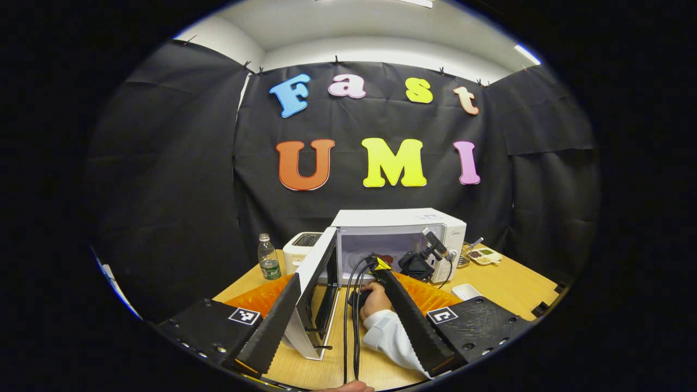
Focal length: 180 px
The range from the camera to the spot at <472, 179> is 79cm.
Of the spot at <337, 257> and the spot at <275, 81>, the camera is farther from the spot at <275, 81>.
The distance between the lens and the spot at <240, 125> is 80cm.
